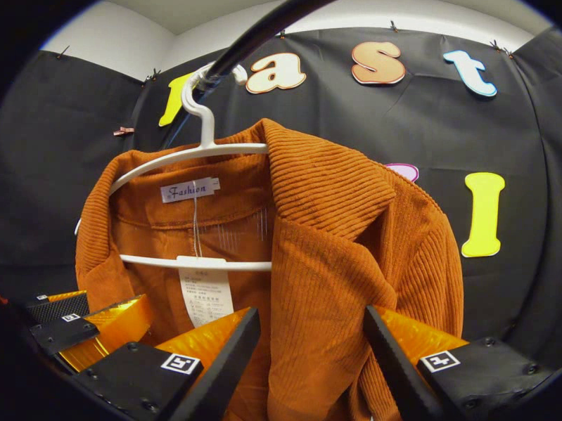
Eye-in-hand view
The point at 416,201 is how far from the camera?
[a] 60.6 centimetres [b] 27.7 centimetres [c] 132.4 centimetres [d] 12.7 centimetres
[d] 12.7 centimetres
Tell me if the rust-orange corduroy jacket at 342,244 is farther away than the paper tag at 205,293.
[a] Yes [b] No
[b] No
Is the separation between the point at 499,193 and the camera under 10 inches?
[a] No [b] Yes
[a] No
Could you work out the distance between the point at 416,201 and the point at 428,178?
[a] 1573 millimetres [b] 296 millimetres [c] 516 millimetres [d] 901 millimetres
[c] 516 millimetres
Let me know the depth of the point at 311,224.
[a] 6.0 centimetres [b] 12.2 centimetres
[b] 12.2 centimetres
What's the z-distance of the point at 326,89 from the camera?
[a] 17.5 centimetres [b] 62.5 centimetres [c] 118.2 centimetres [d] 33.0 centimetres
[b] 62.5 centimetres
